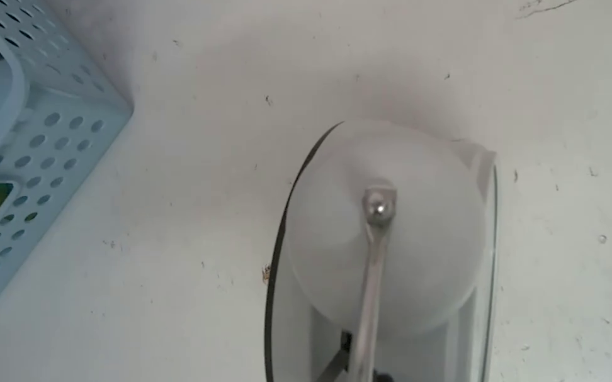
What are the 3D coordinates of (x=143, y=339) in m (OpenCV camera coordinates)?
(-0.103, 0.088, 0.280)

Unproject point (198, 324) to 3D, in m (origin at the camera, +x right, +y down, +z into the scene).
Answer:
(-0.066, 0.076, 0.267)

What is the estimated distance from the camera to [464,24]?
214mm

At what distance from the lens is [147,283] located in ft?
0.912

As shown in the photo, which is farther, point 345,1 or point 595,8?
point 345,1

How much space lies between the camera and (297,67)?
0.795 ft

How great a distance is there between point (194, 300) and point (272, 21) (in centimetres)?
16.7

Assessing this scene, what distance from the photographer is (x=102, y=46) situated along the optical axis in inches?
11.21

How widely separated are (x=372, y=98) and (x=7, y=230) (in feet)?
0.784

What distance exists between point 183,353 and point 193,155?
0.115m

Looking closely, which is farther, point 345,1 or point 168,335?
point 168,335

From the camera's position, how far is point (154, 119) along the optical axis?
0.273 meters

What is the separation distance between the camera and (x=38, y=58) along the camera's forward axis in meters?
0.228

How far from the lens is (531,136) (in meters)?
0.206

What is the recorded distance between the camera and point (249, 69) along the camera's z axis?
25.2cm

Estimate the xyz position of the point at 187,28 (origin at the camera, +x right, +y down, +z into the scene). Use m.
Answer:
(-0.075, -0.098, 0.265)

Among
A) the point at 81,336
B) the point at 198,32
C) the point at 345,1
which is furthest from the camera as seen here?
the point at 81,336

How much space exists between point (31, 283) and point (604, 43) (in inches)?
14.88

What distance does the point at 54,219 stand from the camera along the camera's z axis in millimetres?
298

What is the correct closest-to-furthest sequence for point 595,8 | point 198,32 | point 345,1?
point 595,8, point 345,1, point 198,32

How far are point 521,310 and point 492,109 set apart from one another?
9.4 centimetres

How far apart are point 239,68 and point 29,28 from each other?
125 millimetres

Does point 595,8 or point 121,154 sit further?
point 121,154
